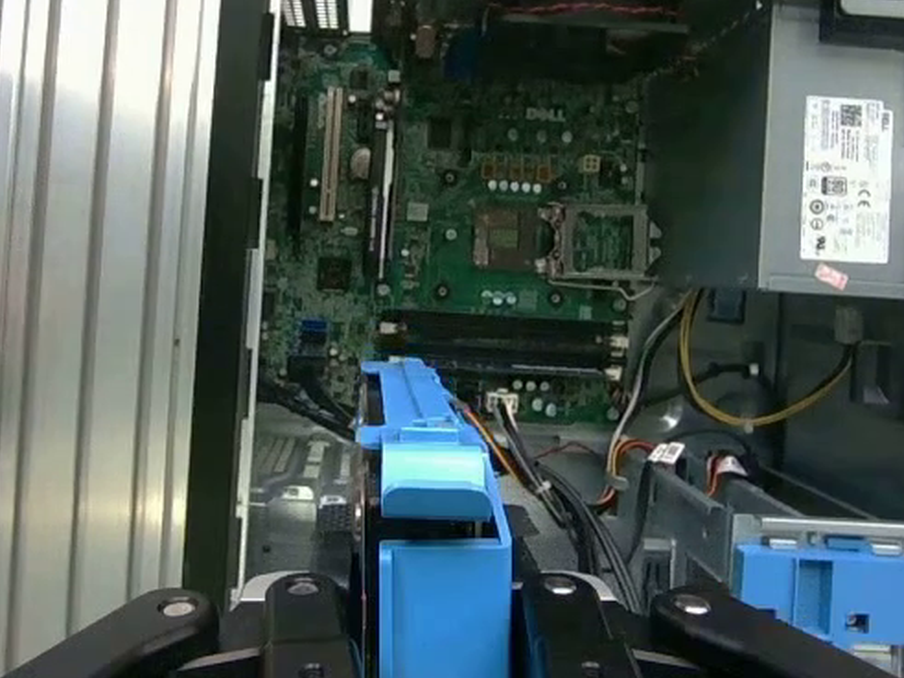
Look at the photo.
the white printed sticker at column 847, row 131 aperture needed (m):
0.04
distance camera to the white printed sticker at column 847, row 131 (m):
0.34
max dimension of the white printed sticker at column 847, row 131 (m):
0.08
